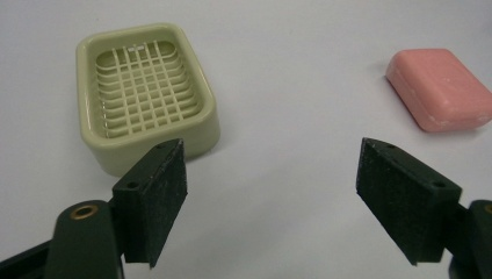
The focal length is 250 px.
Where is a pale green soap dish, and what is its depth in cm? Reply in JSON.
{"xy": [147, 105], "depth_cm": 18.5}
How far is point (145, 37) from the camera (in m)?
0.216
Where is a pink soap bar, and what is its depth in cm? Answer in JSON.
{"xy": [446, 98], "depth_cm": 18.8}
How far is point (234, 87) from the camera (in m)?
0.222
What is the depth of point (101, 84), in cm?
19.1
